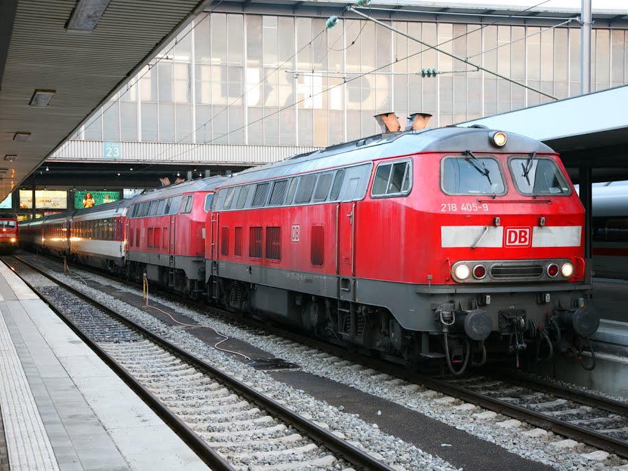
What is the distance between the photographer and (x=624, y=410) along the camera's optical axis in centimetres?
891

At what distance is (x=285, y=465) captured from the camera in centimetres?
715

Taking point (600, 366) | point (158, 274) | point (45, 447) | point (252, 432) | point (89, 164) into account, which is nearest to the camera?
point (45, 447)

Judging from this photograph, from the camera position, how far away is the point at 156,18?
365 inches

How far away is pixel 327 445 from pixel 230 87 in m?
42.4

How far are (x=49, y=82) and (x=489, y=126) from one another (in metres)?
8.47

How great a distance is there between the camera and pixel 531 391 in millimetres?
10301

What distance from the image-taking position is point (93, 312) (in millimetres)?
20148

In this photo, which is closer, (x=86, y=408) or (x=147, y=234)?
(x=86, y=408)

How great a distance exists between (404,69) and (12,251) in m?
35.6

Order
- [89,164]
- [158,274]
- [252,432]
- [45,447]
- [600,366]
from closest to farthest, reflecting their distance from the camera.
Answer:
[45,447] → [252,432] → [600,366] → [158,274] → [89,164]

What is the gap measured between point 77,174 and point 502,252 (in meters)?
49.5

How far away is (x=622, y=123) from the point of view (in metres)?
11.2

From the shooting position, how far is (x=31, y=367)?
1105cm

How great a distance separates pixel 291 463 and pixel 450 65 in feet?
154

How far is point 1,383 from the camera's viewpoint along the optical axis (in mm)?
9808

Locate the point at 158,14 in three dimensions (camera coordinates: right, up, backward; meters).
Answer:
(-1.95, 2.78, -9.12)

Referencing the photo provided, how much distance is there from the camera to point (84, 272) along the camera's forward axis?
3939 centimetres

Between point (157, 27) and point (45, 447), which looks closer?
point (45, 447)

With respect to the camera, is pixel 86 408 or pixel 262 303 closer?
pixel 86 408

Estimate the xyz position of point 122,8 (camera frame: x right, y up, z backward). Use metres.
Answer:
(-2.34, 2.76, -8.84)

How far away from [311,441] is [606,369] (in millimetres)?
5085

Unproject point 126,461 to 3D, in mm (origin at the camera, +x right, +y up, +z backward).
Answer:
(-1673, -2012, -6467)
